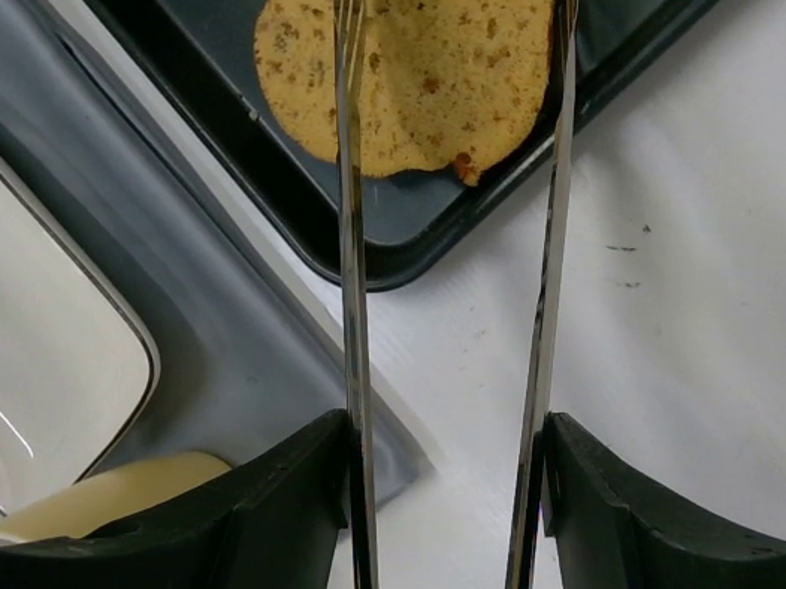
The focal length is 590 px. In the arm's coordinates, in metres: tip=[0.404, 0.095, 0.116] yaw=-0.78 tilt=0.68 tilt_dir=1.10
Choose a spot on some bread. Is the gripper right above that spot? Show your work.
Bread: pixel (413, 76)
Spot straight below the gripper: (515, 340)
Gap right in the image ≈ -0.034 m
Gap up in the image ≈ 0.098 m
Image right, in the arm's axes = (cos(yaw), sin(yaw)) = (cos(-0.78), sin(-0.78)) = (0.711, -0.703)
Image up, in the arm's axes = (-sin(yaw), cos(yaw)) = (0.703, 0.711)
Move = gap right × image right + gap up × image up = -0.034 × (0.711, -0.703) + 0.098 × (0.703, 0.711) = (0.045, 0.094) m
New position = tip + move = (0.404, 0.095) + (0.045, 0.094) = (0.449, 0.189) m
Length of the move = √(0.045² + 0.094²) = 0.104 m
Lined up (within 0.02 m)? 0.104 ≥ 0.02, so no
